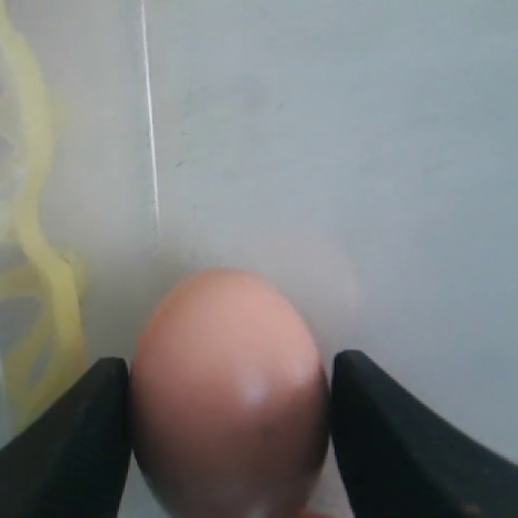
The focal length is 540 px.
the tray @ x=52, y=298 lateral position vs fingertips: left: 1.7 inches
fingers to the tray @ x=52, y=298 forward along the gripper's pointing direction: 0.7 inches
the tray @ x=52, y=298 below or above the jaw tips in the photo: above
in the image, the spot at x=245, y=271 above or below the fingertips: above
